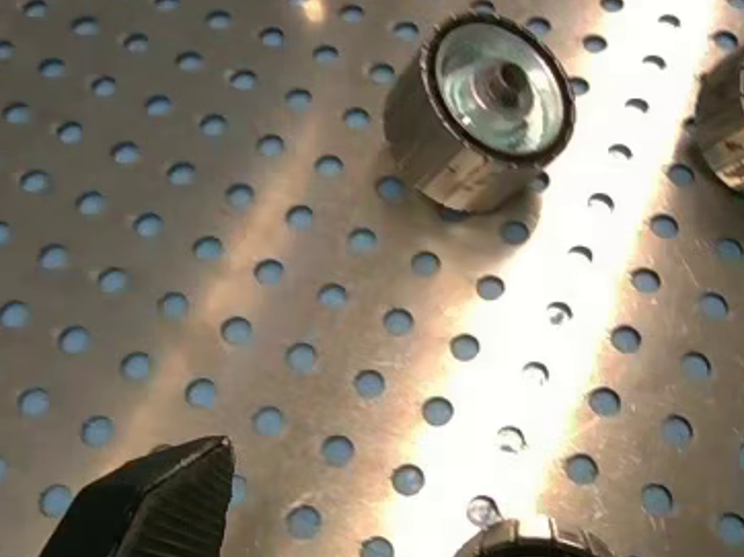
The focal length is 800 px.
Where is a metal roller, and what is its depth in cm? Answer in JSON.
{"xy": [481, 105], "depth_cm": 17.2}
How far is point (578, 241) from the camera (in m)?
0.186
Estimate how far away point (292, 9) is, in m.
0.211
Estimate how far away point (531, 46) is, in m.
0.178
